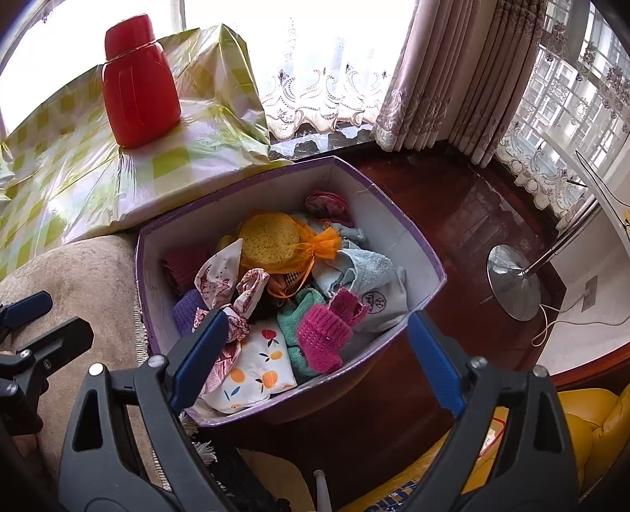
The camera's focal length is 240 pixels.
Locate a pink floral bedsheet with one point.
not in the image
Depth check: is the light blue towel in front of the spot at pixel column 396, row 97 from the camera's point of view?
yes
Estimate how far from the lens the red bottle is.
22.4 centimeters
